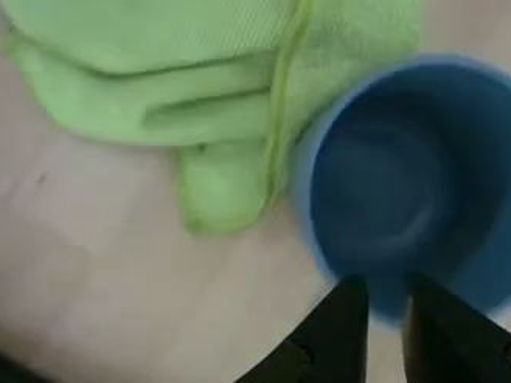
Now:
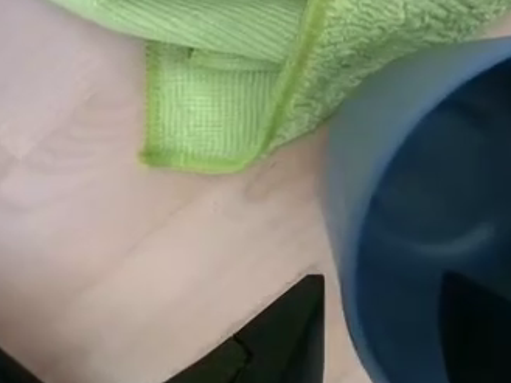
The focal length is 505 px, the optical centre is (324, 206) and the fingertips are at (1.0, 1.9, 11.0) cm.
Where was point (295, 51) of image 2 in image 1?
[271, 126]
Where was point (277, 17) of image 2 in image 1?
[253, 108]
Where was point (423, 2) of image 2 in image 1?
[345, 71]
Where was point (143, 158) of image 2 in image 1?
[188, 230]
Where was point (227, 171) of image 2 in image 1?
[247, 224]
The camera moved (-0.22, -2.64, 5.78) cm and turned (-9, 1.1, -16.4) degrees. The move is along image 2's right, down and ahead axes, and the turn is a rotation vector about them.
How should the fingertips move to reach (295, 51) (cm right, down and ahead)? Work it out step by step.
Match in image 1: (271, 126)
Lens distortion: small
Corrected for the turn = (271, 126) rotated by (9, -1.1, 16.4) degrees = (296, 29)
Shift in y = 29 - 51 = -22 px
Pixels from centre = 29 - 206 = -177 px
Depth = (focal length * move down - pixels from centre * move ahead) / shift = (505 * (-2.64) - (-177) * 5.78) / (-22) = (-1333.2 - (-1023.06)) / (-22) = -310.14 / (-22) = 14.1 cm
Right of the camera = (x - centre x) * depth / focal length = (295 - 324) * 14.1 / 505 = -0.8 cm
Down from the camera = (y - centre y) * depth / focal length = (51 - 206) * 14.1 / 505 = -4.3 cm
From the fingertips = (right, down, depth) - fingertips = (-0.8, -4.3, 14.1) - (1.0, 1.9, 11.0) = (-1.8, -6.2, 3.1) cm
Is that point where the fingertips would close? no
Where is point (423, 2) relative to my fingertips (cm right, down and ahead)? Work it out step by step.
Match in image 1: (345, 71)
Lens distortion: small
Corrected for the turn = (345, 71) rotated by (9, -1.1, 16.4) degrees = (387, -6)
Shift in x = 387 - 423 = -36 px
Pixels from centre = 387 - 324 = 63 px
Depth = (focal length * move right - pixels from centre * move ahead) / shift = (505 * (-0.22) - 63 * 5.78) / (-36) = (-111.1 - 364.14) / (-36) = -475.24 / (-36) = 13.2 cm
Right of the camera = (x - centre x) * depth / focal length = (423 - 324) * 13.2 / 505 = 2.6 cm
Down from the camera = (y - centre y) * depth / focal length = (2 - 206) * 13.2 / 505 = -5.3 cm
From the fingertips = (right, down, depth) - fingertips = (2.6, -5.3, 13.2) - (1.0, 1.9, 11.0) = (1.6, -7.2, 2.2) cm
Is that point where the fingertips would close? no
